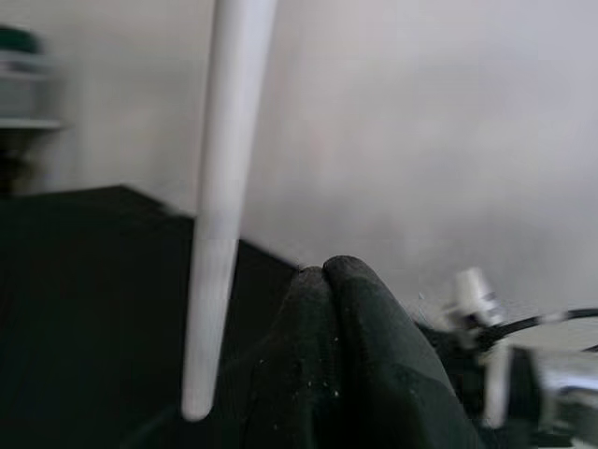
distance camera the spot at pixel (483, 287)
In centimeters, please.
The depth is 30.1 centimeters.
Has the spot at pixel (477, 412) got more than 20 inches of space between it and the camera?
No.
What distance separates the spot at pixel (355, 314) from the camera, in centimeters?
That's 7.0 centimeters.
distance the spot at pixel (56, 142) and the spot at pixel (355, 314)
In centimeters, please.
Best guess: 111.1 centimeters.
